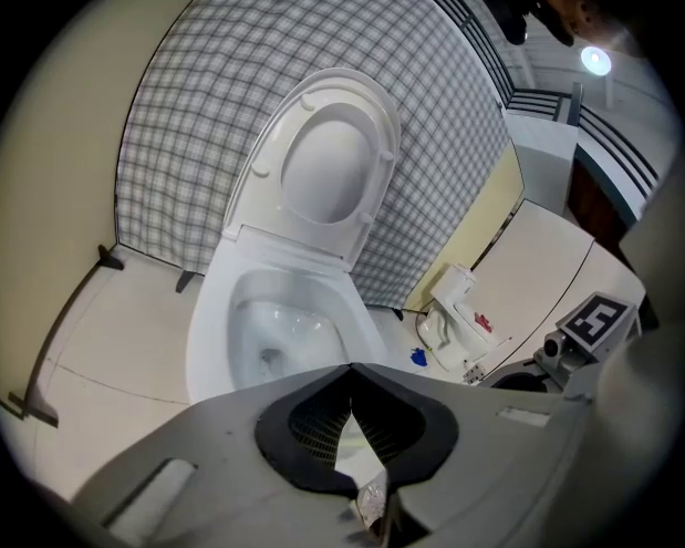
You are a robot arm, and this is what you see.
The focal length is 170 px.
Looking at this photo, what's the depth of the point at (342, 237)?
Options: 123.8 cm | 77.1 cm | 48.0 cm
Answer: 48.0 cm
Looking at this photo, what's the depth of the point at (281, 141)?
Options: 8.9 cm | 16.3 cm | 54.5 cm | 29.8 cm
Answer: 29.8 cm
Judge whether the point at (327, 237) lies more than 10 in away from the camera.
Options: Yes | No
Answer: Yes
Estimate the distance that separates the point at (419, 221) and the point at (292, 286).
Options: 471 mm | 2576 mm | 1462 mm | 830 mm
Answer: 830 mm
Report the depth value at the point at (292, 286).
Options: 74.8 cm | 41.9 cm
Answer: 41.9 cm
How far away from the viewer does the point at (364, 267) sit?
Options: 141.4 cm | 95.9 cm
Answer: 95.9 cm
